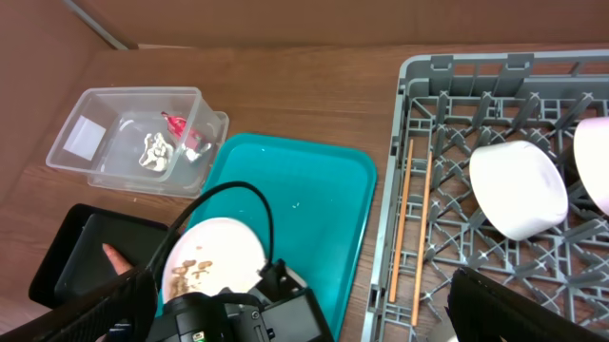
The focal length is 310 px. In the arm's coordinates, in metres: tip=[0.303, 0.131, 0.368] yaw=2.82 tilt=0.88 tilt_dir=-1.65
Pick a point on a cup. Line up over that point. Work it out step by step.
Cup: pixel (517, 180)
Going straight down, the gripper lands at: (374, 299)
Gap right in the picture ≈ 0.162 m
Gap up in the picture ≈ 0.115 m
Picture right, in the arm's axes = (cos(yaw), sin(yaw)) = (cos(2.82), sin(2.82)) = (-0.949, 0.316)
Picture up, in the arm's axes = (-sin(yaw), cos(yaw)) = (-0.316, -0.949)
Move = gap right × picture right + gap up × picture up = 0.162 × (-0.949, 0.316) + 0.115 × (-0.316, -0.949) = (-0.190, -0.058) m
Target = tip + move = (0.303, 0.131) + (-0.190, -0.058) = (0.113, 0.073) m
Distance to move = √((-0.190)² + (-0.058)²) = 0.199 m
Already lined up (within 0.02 m)? 0.199 ≥ 0.02, so no
